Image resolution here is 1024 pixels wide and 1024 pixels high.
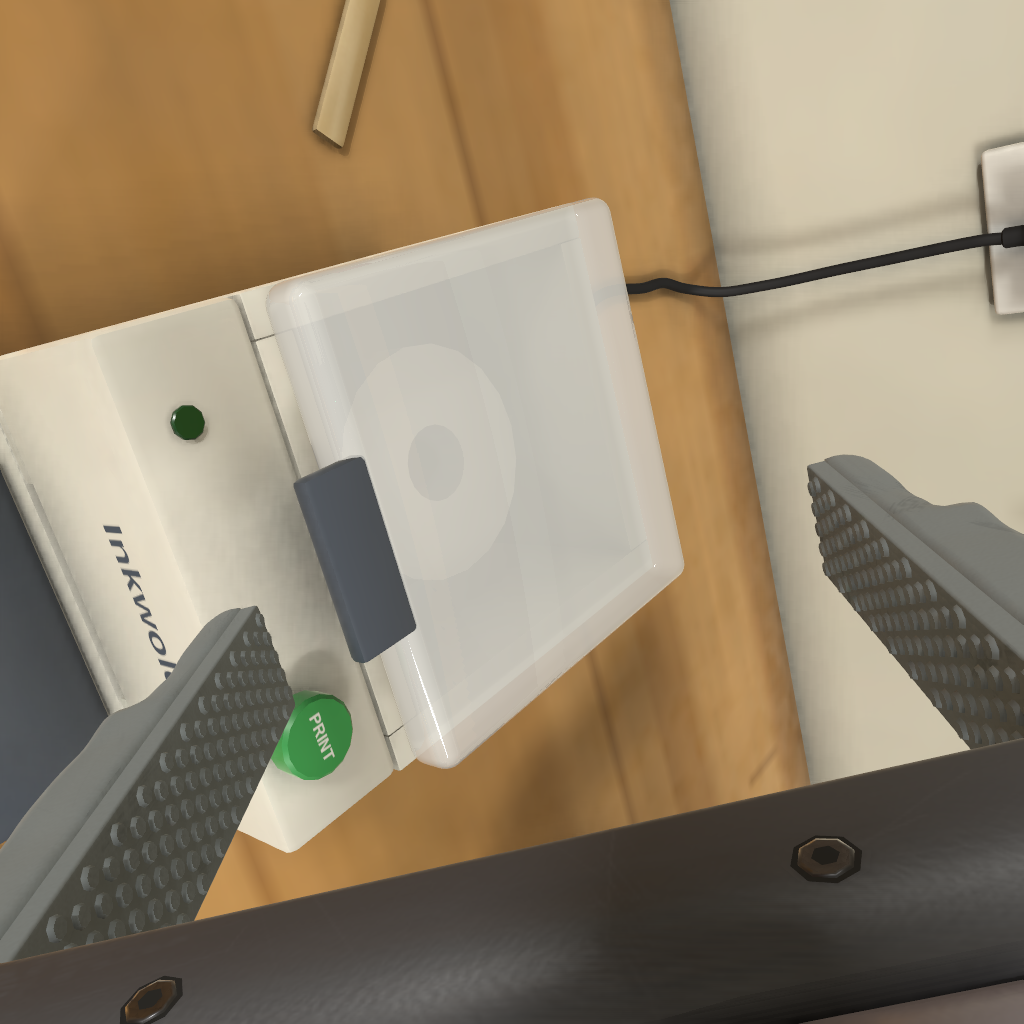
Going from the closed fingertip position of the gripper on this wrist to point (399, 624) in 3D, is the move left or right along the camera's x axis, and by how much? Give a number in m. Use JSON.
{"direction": "left", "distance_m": 0.035}

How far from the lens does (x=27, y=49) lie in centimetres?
28.3

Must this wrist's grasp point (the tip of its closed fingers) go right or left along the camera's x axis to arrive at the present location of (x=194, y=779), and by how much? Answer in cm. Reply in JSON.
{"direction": "left", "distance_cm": 5.5}

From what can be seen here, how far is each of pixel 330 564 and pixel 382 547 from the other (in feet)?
0.05

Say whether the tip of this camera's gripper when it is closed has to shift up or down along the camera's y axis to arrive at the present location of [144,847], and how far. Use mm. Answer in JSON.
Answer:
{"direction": "down", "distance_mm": 30}

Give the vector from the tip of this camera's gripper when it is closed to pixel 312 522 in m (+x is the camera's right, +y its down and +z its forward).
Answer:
(-0.054, -0.013, 0.038)

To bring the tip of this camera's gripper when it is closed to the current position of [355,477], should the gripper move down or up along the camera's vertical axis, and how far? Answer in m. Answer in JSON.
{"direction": "up", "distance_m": 0.024}

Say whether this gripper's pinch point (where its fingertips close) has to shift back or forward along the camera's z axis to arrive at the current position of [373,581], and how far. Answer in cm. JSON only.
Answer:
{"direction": "forward", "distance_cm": 5.0}

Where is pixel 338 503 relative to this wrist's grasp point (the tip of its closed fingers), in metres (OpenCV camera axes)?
(-0.048, -0.018, 0.041)

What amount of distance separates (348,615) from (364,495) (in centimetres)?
3.0

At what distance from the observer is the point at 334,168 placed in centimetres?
36.8

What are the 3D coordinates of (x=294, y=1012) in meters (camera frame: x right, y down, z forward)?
(-0.015, 0.035, 0.064)

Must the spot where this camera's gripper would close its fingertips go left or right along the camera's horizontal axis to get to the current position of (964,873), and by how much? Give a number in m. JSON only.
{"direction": "right", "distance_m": 0.024}

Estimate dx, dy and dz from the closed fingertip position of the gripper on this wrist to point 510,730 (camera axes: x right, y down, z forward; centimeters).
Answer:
(-0.6, 9.1, 26.6)

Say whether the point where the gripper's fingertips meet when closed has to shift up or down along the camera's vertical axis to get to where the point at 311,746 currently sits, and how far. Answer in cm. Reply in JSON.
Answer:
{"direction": "down", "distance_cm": 4.4}

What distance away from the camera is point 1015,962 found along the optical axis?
2.11 inches

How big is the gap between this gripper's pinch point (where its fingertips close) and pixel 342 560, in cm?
6.4

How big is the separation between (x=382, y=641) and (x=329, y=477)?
45 millimetres

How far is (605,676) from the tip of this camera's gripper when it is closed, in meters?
0.33

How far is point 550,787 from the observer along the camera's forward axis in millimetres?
475
